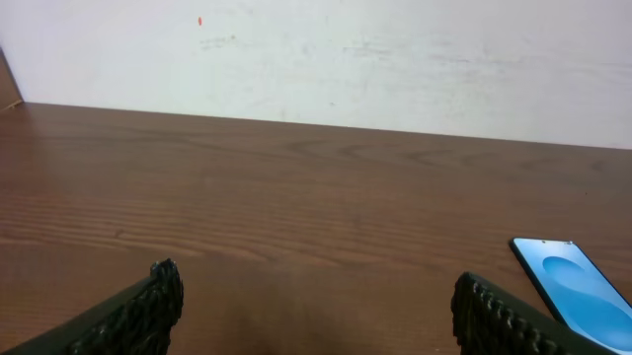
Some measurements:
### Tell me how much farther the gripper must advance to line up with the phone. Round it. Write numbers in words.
fourteen centimetres

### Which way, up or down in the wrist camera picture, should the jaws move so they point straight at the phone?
down

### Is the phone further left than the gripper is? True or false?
false

